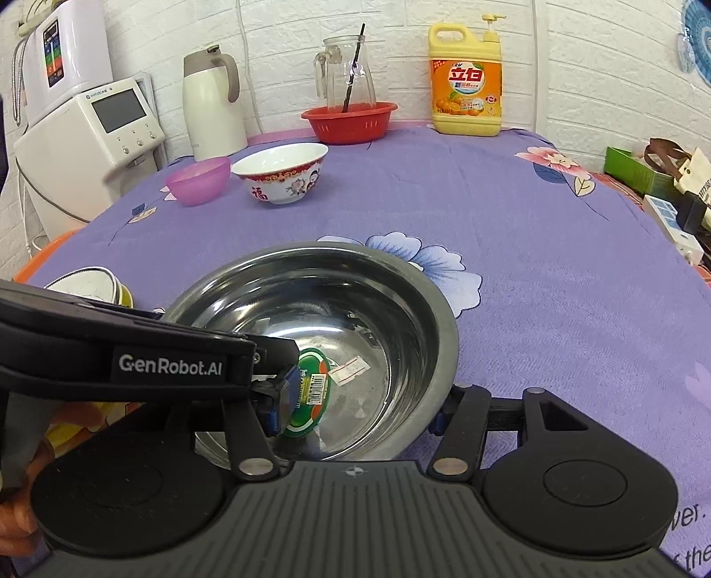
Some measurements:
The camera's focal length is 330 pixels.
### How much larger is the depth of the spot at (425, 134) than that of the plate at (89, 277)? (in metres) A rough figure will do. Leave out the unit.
0.36

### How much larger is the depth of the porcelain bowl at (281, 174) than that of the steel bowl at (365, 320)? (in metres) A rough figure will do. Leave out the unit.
0.14

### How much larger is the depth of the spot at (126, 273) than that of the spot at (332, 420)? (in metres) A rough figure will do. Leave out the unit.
0.13

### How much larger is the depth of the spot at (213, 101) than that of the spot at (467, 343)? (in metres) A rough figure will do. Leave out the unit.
0.37

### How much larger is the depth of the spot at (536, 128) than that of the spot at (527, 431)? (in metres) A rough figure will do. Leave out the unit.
0.55

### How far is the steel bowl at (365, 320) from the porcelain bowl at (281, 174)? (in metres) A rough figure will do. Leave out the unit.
0.21

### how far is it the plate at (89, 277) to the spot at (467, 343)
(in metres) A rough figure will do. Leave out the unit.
0.29

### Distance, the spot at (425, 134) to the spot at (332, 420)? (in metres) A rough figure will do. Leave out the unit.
0.57

